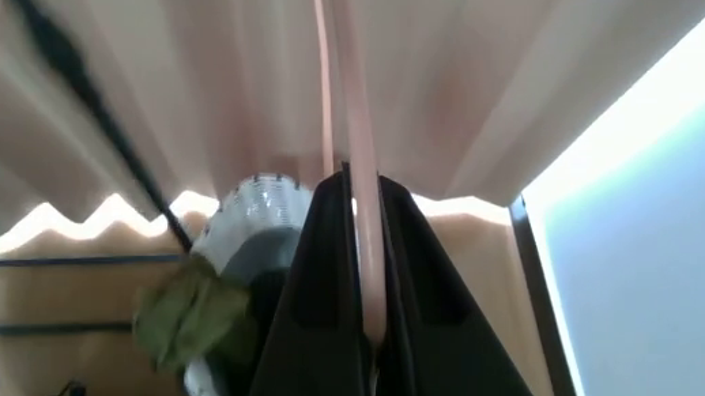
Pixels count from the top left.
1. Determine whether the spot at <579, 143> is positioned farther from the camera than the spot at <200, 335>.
Yes.
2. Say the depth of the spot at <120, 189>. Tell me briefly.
The spot at <120, 189> is at a depth of 104 centimetres.
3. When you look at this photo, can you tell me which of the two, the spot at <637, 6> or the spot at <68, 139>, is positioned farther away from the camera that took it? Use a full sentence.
When the spot at <637, 6> and the spot at <68, 139> are compared by camera distance, the farther is the spot at <68, 139>.
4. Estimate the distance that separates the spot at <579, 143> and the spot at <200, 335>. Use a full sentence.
Taking depth into account, the spot at <579, 143> and the spot at <200, 335> are 84 centimetres apart.
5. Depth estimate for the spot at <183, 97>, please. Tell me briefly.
The spot at <183, 97> sits 78 centimetres from the camera.
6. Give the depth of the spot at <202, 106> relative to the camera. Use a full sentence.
The image puts the spot at <202, 106> at a depth of 82 centimetres.
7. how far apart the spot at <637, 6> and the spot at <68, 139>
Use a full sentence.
From the spot at <637, 6> to the spot at <68, 139> it is 99 centimetres.
